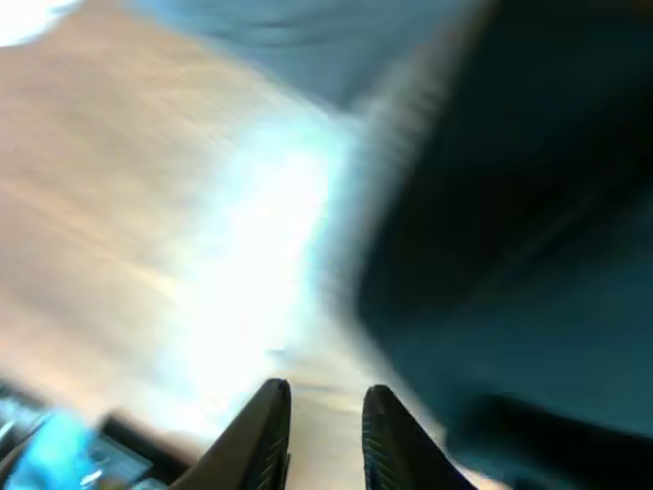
I'd like the distance from the camera to the point at (561,46). -> Roughly 119 mm.
From where the camera sits, does the point at (236,27) lie nearer than the point at (207,320)? -> Yes.
how far away is the point at (377,409) from the camera in this shot -> Roughly 81 mm.
Estimate the real-world distance between the point at (207,320) and the point at (200,26). -> Roughly 159 mm.
Could you estimate how far the point at (200,26) is from the camera? -> Roughly 156 mm.
What's the depth of the point at (89,53) in this frame? -> Roughly 176 mm.
Q: distance between the point at (236,27) and the point at (89,53)? -> Roughly 68 mm.
